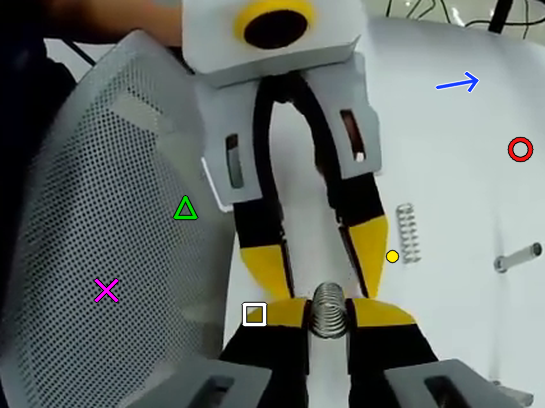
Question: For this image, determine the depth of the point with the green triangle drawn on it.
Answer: 27 centimeters

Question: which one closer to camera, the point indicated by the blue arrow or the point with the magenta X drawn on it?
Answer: the point with the magenta X drawn on it

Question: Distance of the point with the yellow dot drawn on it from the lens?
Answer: 21 centimeters

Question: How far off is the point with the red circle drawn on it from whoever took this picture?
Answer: 21 centimeters

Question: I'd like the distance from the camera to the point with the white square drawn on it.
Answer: 10 centimeters

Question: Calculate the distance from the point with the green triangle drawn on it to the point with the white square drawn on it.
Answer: 19 centimeters

